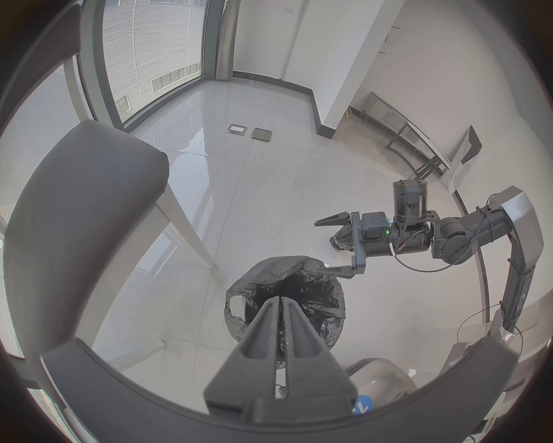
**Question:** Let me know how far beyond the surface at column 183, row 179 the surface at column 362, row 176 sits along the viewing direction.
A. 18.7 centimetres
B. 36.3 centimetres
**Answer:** B

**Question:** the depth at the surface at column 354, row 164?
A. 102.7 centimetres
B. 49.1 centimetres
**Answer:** A

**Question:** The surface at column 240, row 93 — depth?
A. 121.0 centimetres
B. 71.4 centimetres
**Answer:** A

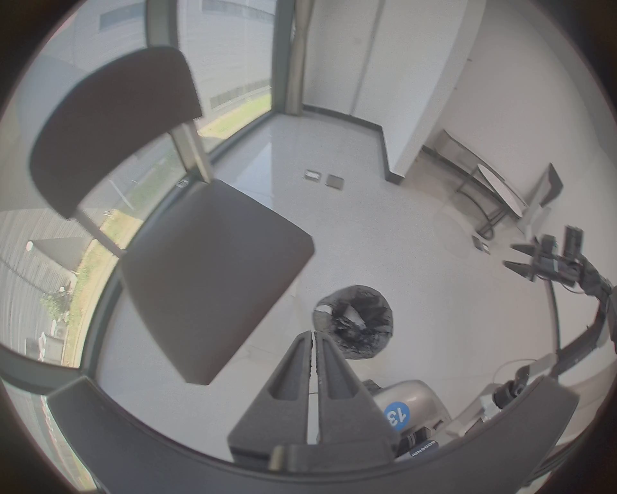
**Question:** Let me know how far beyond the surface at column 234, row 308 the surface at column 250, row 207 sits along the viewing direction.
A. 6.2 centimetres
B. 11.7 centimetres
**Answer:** B

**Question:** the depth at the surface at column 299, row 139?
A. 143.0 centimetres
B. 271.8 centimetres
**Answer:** A

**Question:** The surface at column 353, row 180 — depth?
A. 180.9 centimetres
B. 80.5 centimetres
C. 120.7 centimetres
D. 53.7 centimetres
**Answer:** C

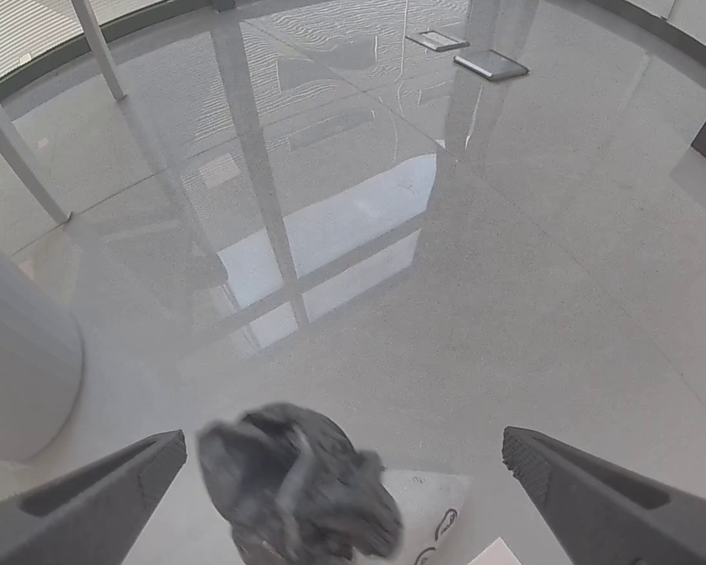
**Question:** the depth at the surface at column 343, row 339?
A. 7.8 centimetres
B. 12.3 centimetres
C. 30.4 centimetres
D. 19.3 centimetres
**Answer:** C

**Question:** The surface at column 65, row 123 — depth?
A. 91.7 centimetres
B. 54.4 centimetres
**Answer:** B

